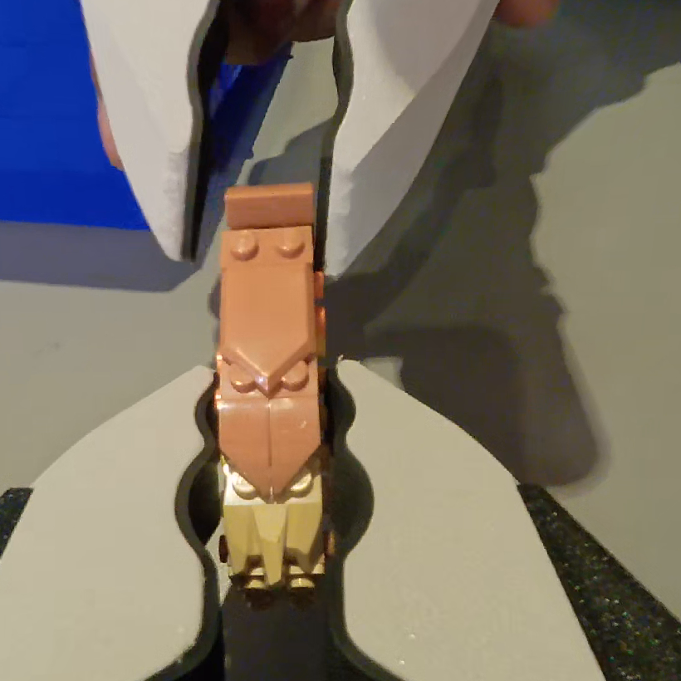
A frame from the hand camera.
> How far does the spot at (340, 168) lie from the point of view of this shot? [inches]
4.8 in
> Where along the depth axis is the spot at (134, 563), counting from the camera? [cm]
7.7 cm
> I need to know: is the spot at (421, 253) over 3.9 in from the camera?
yes
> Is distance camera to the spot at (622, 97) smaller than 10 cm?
no
